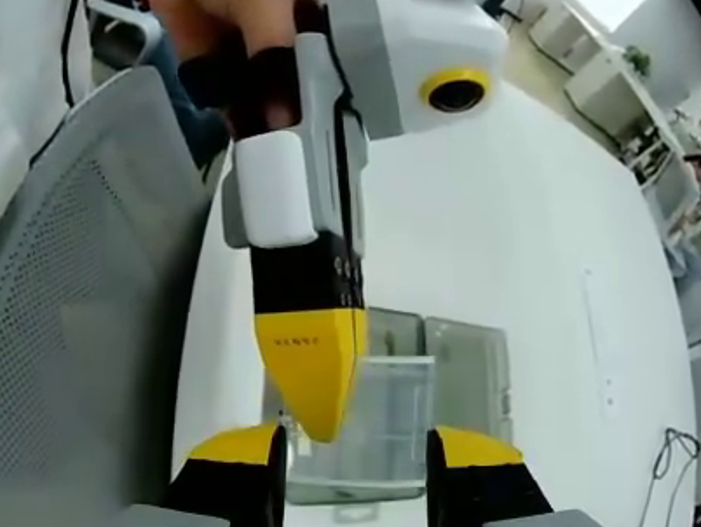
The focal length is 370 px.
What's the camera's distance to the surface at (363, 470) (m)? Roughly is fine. about 0.28 m
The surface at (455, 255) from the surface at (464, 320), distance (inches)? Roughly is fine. about 3 in
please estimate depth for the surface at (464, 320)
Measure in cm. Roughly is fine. about 39 cm
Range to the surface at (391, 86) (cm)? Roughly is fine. about 12 cm
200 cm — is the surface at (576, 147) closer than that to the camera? yes
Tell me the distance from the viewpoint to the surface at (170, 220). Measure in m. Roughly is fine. about 0.28 m
